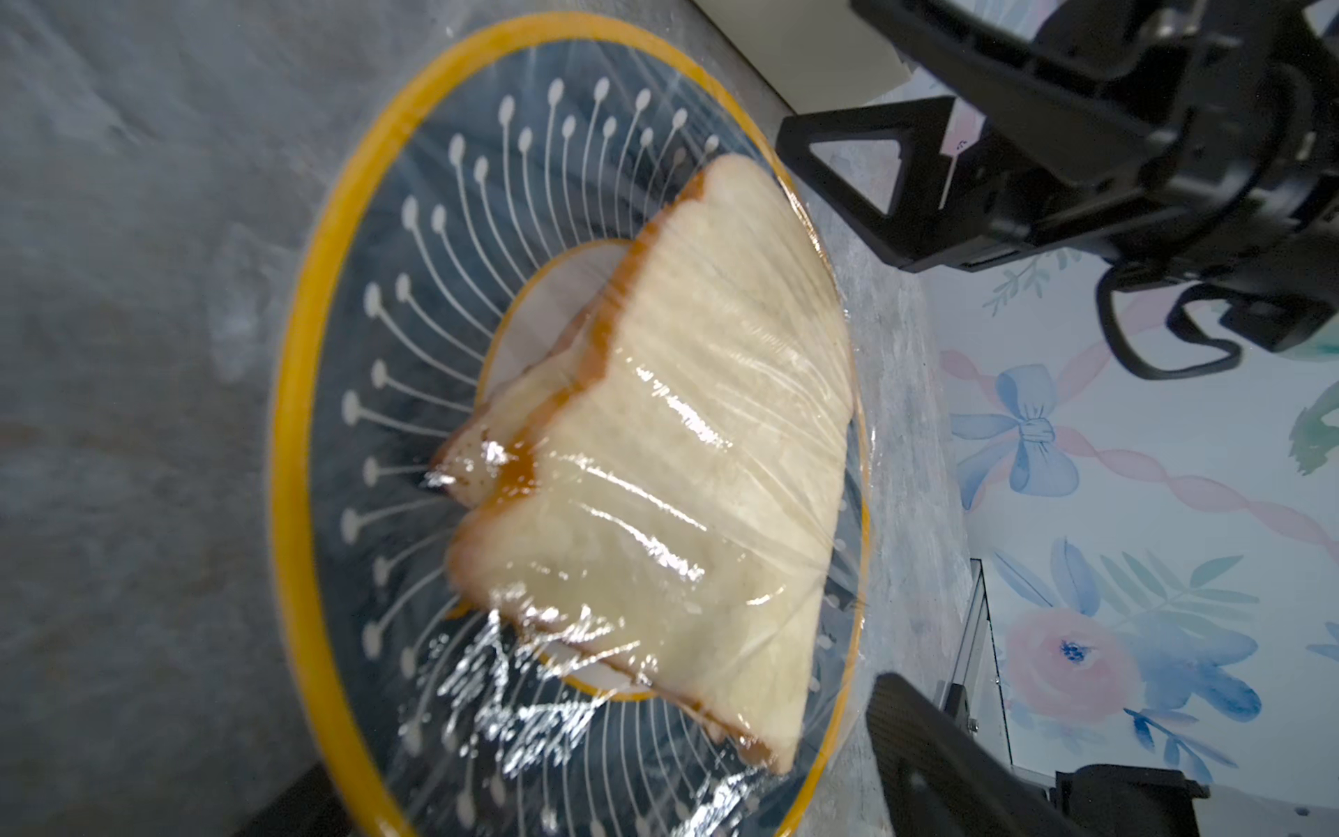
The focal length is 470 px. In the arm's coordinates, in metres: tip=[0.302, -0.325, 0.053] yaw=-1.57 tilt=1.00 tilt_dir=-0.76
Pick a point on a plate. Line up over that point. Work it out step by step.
Plate: at (541, 751)
Where the gripper would land: (638, 683)
Error right in the image: about -0.008 m
Error up in the image: about -0.016 m
Image right, in the arm's axes = (cos(yaw), sin(yaw)) = (cos(-1.57), sin(-1.57)) = (0.001, -1.000)
Image up, in the arm's axes = (-sin(yaw), cos(yaw)) = (1.000, 0.001)
Move = error right * image right + error up * image up = -0.008 * (0.001, -1.000) + (-0.016) * (1.000, 0.001) = (-0.016, 0.008) m
New position = tip + move = (0.302, -0.325) + (-0.016, 0.008) = (0.286, -0.317) m
Length of the move = sqrt((-0.016)^2 + 0.008^2) = 0.018 m
Lined up before moving (within 0.02 m)? 0.018 < 0.02, so yes
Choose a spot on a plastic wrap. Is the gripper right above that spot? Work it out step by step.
Plastic wrap: at (583, 492)
Where the gripper would land: (638, 683)
Error right in the image: about -0.017 m
Error up in the image: about 0.037 m
Image right, in the arm's axes = (cos(yaw), sin(yaw)) = (cos(-1.57), sin(-1.57)) = (0.001, -1.000)
Image up, in the arm's axes = (-sin(yaw), cos(yaw)) = (1.000, 0.001)
Move = error right * image right + error up * image up = -0.017 * (0.001, -1.000) + 0.037 * (1.000, 0.001) = (0.037, 0.017) m
New position = tip + move = (0.302, -0.325) + (0.037, 0.017) = (0.339, -0.308) m
Length of the move = sqrt(0.037^2 + 0.017^2) = 0.041 m
Lined up (within 0.02 m)? 0.041 >= 0.02, so no
